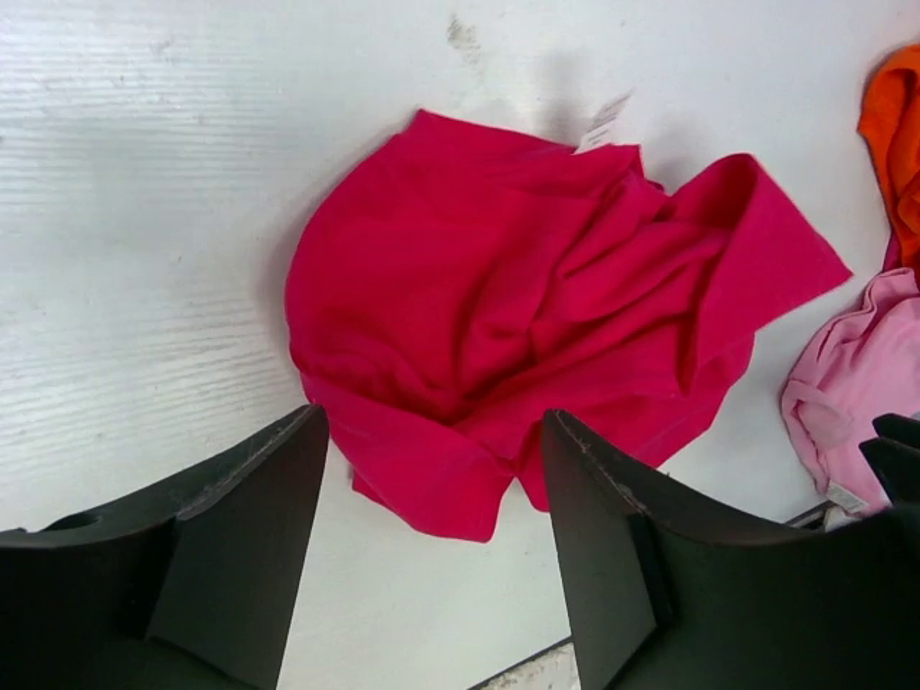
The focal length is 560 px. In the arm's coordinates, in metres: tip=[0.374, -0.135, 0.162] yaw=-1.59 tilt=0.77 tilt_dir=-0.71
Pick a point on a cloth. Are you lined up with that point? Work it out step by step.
Cloth: pixel (490, 276)
Spot straight below the gripper: (301, 321)
Gap right in the image ≈ 0.108 m
Gap up in the image ≈ 0.008 m
Image right, in the arm's axes = (cos(yaw), sin(yaw)) = (cos(-1.59), sin(-1.59)) = (-0.019, -1.000)
Image up, in the arm's axes = (-sin(yaw), cos(yaw)) = (1.000, -0.019)
Move = gap right × image right + gap up × image up = 0.108 × (-0.019, -1.000) + 0.008 × (1.000, -0.019) = (0.006, -0.108) m
New position = tip + move = (0.374, -0.135) + (0.006, -0.108) = (0.380, -0.243) m
Distance to move = √(0.006² + (-0.108)²) = 0.108 m
Lined up (within 0.02 m)? 0.108 ≥ 0.02, so no
